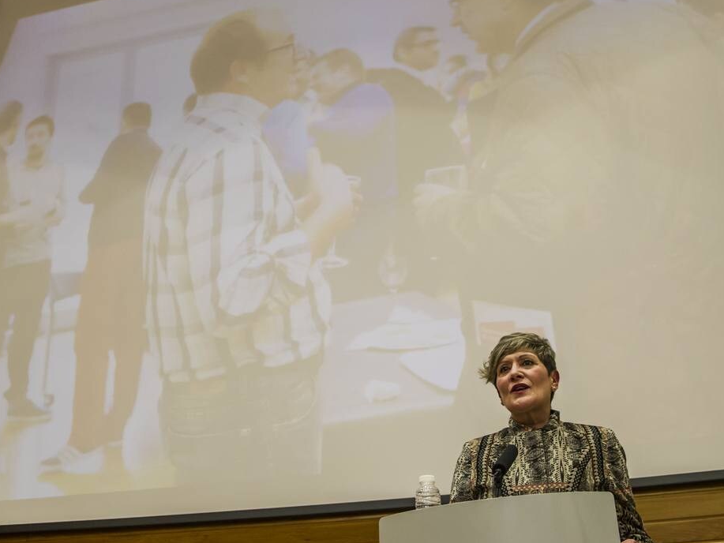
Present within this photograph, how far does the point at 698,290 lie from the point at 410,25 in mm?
1684

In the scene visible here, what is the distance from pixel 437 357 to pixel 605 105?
3.91 feet

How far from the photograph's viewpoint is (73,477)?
327 cm

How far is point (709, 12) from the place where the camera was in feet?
11.1

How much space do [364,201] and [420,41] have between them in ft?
2.61

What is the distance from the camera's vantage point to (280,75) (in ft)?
12.6

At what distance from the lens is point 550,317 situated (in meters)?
3.03

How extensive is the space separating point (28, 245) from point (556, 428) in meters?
2.65

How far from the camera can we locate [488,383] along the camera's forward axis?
2.97 m

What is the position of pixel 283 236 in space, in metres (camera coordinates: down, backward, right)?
(-0.14, -3.48, -0.31)

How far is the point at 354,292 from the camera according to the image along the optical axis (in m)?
3.29

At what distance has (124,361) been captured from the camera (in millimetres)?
3411

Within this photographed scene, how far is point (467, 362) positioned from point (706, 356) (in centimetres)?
79

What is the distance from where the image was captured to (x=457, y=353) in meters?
3.07

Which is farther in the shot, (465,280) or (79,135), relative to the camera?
(79,135)

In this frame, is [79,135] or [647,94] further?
[79,135]

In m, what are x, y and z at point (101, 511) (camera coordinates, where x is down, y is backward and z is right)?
(0.89, -3.18, -0.96)

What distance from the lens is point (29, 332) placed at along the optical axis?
3.60 m

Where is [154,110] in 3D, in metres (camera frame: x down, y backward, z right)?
(-0.74, -3.96, -0.95)

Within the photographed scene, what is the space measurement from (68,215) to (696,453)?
271 centimetres

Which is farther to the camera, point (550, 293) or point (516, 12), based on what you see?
point (516, 12)
